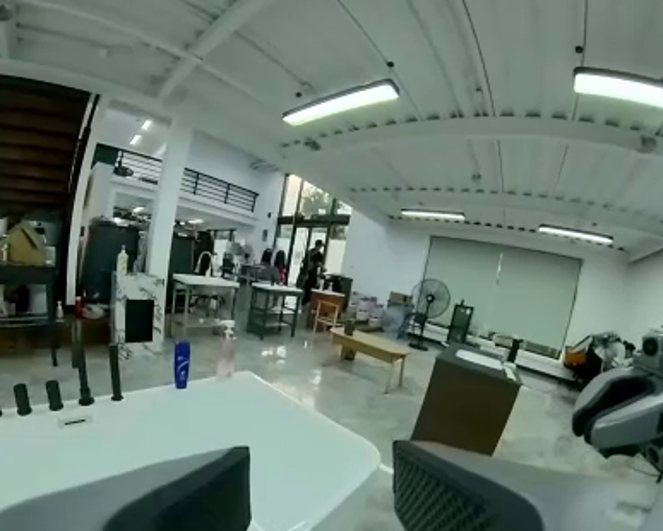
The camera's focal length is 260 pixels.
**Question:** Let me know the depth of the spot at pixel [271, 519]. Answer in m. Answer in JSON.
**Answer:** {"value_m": 0.360}

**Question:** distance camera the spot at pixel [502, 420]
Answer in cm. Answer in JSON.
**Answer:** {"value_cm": 105.9}

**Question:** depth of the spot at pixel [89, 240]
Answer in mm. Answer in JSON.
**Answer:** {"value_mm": 2227}

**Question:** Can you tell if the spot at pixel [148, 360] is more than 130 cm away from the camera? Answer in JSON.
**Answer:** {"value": true}

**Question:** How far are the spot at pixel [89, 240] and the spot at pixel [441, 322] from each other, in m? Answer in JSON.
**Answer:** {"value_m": 6.600}

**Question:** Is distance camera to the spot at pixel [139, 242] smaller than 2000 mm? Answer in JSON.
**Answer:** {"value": false}

